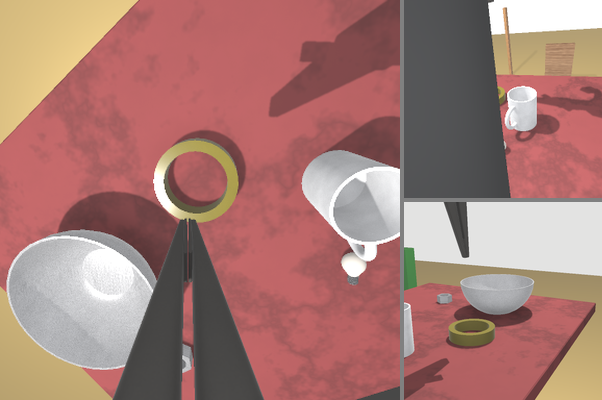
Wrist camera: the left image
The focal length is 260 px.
(1) Measure the sideways offset of the bowl from the jaws. Tell me briefly.
Solution: Looks like 16.3 cm to the left.
(2) To line the hand up with the bulb, how far left or right, and how far up or down? Reply in plain English.
Solution: 19.9 cm to the right and 11.4 cm down, then it's aligned.
(3) Say how far the tool tip is from the roll of tape. Answer in a sentence.
Solution: The gap is 17.0 cm.
(4) On the wrist camera, does the arm need to shift up or down to be pointed dead at the bowl? Tell me briefly.
Solution: Should be down.
(5) Measure the sideways offset of the mug from the jaws. Tell me briefly.
Solution: Best guess: 19.8 cm to the right.
(6) what's the forward distance to the bowl from the fingertips along the tool axis
Tell me briefly.
Solution: Something like 17.8 cm.
